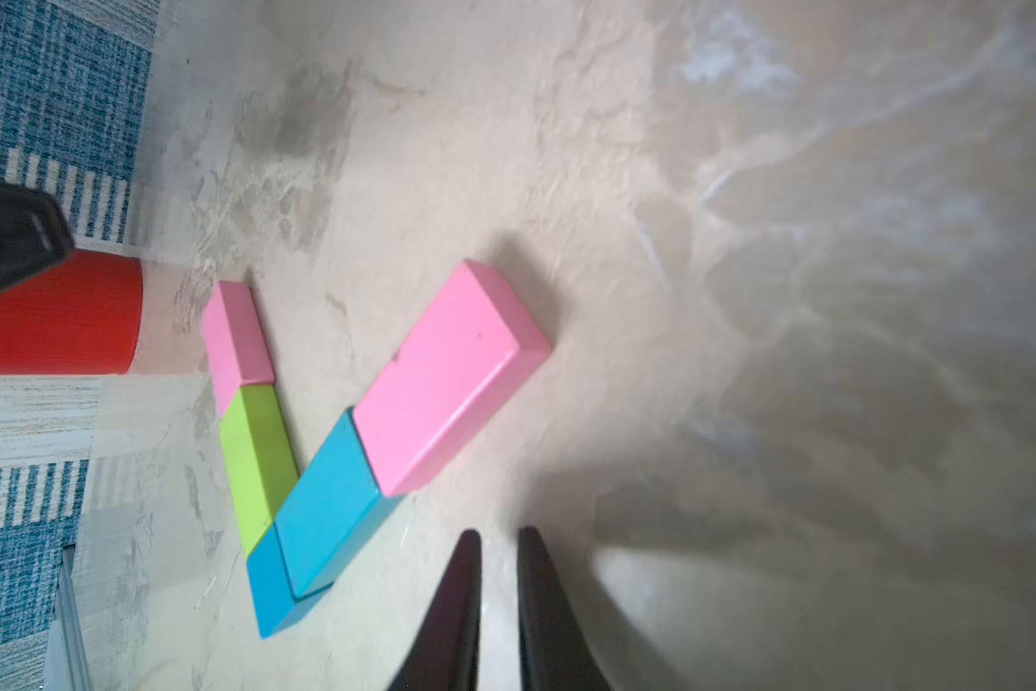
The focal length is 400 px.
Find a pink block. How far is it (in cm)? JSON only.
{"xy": [476, 344], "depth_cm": 9.7}
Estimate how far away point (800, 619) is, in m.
0.068
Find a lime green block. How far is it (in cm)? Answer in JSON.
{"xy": [256, 442], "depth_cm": 16.7}
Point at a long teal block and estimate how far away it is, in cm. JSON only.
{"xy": [335, 509], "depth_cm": 12.7}
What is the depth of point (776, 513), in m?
0.071
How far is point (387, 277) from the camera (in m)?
0.144
